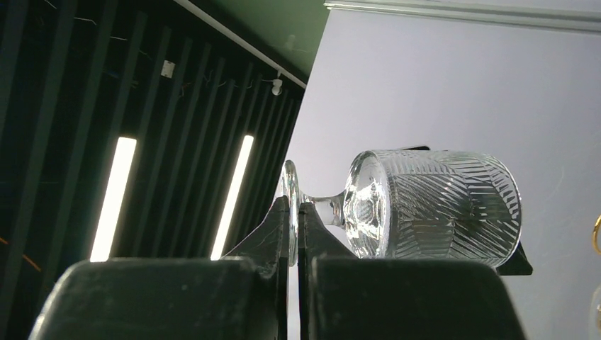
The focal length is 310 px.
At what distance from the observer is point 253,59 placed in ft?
6.825

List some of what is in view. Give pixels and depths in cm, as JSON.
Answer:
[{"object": "bowl", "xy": [433, 212], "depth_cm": 15.1}]

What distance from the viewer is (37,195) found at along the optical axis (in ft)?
4.361

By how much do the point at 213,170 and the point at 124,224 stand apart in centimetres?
67.1

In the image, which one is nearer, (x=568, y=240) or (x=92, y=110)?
(x=568, y=240)

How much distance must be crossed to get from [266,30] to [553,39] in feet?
4.915

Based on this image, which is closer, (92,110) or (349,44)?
(349,44)

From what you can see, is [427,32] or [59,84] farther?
[59,84]

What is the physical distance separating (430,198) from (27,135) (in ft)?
5.154

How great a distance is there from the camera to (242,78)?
2.095 metres

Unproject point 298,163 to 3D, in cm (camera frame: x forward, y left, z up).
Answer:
(85.9, 1.2, 1.9)

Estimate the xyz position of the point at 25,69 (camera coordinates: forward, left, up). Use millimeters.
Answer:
(1142, 1039, 381)

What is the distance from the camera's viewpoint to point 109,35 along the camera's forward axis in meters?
1.275

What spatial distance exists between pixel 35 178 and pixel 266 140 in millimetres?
1577

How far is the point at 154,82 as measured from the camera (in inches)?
61.38

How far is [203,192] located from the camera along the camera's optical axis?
216.3 cm

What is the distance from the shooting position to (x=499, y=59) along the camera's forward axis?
67.1cm

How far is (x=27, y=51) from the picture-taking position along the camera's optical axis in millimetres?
1126
